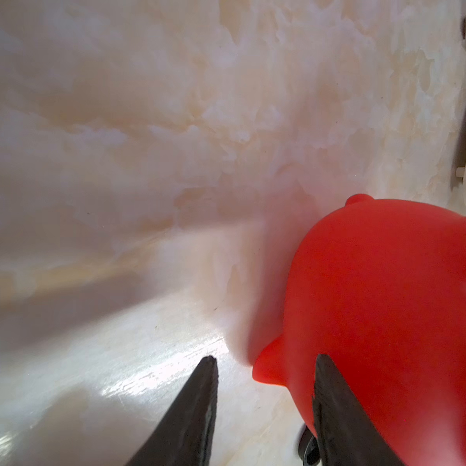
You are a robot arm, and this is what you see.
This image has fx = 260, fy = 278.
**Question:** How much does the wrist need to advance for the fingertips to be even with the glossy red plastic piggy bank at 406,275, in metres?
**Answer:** About 0.016 metres.

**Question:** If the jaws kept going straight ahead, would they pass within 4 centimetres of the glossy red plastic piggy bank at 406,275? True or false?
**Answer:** False.

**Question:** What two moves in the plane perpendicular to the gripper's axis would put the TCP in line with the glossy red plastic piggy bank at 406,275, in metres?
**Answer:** Right: 0.053 metres, up: 0.029 metres.

